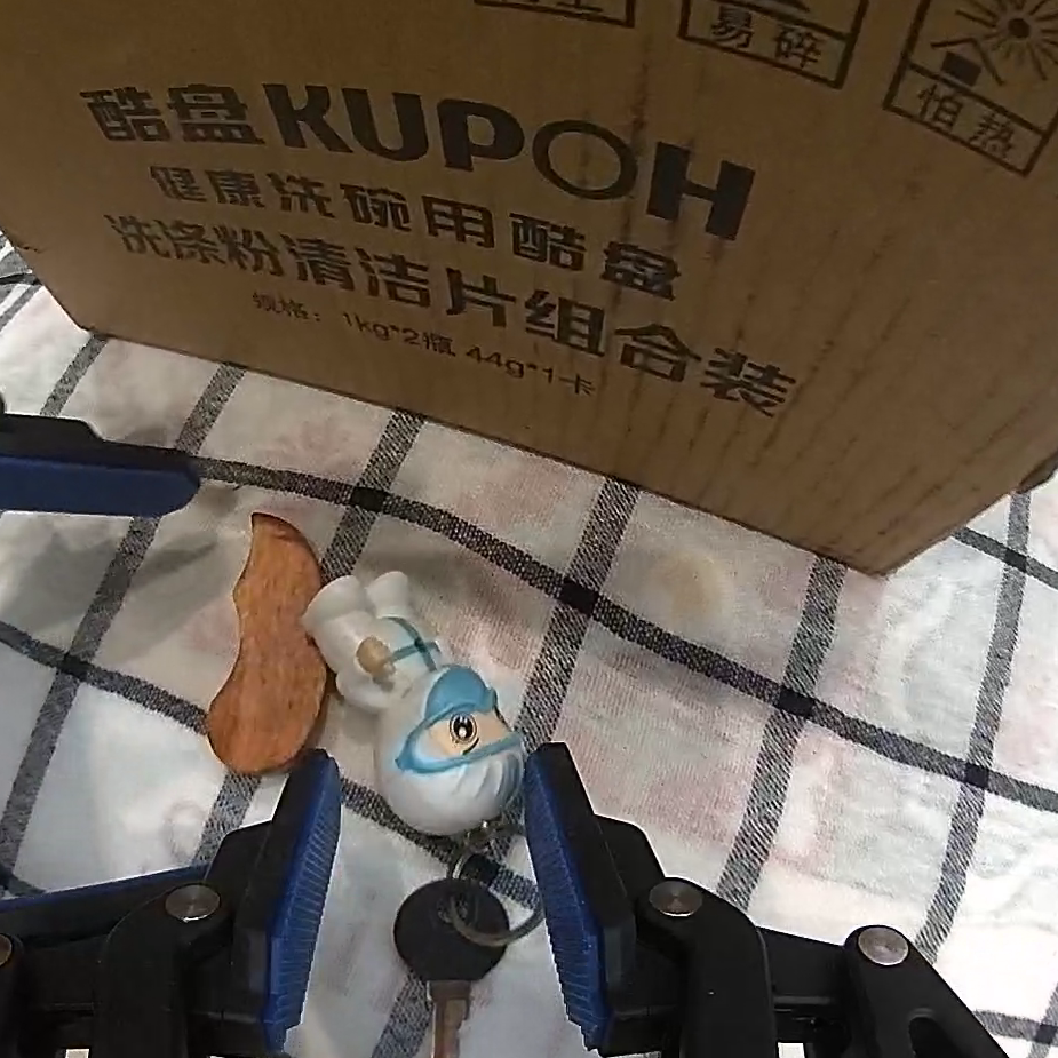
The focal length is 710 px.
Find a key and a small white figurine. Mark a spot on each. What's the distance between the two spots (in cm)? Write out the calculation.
Key: at (432, 947), depth ≈ 12.2 cm
Small white figurine: at (446, 756), depth ≈ 11.3 cm
Difference in the image plane ≈ 4.1 cm
Depth difference = 12.2 - 11.3 = 0.9 cm
Straight-line distance = √(difference in the image plane² + depth difference²) = √(4.1² + 0.9²) = 4.2 cm
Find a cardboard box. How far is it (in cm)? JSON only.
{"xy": [770, 162], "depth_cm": 5.9}
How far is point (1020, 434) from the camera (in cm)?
7.3
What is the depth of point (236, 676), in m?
0.136
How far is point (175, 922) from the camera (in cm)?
7.2
